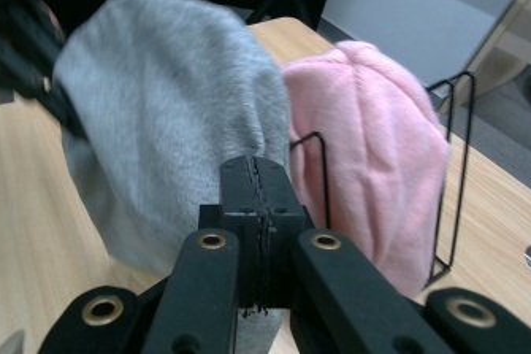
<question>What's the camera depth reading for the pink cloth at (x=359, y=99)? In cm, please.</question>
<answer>20.3</answer>
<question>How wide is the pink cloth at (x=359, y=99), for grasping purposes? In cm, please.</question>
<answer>7.4</answer>
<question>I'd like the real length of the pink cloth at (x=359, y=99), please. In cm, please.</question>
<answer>15.3</answer>
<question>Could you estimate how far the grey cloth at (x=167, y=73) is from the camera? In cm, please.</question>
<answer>14.4</answer>
